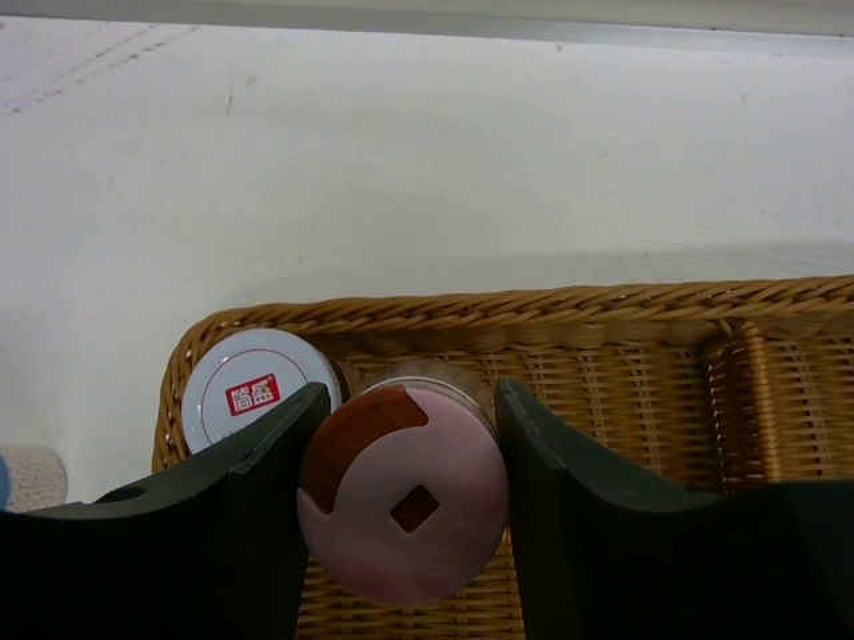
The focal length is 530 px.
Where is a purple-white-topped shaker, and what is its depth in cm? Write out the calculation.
Pixel: (447, 487)
Edge pixels: (298, 491), (507, 491)
Size in the image = 507 - 298 = 209 px
True size ≈ 4.1 cm
Depth = focal length × true size / size in the image = 530 × 4.1 / 209 = 10.4 cm
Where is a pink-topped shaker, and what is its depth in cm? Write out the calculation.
Pixel: (414, 514)
Edge pixels: (315, 557), (492, 432)
Size in the image = √((492 - 315)² + (557 - 432)²) = 217 px
True size ≈ 4.3 cm
Depth = focal length × true size / size in the image = 530 × 4.3 / 217 = 10.5 cm
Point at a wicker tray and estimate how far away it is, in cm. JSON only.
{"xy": [561, 314], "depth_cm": 23.8}
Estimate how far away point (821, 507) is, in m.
0.03
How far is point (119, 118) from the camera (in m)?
0.38
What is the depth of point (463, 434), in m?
0.10
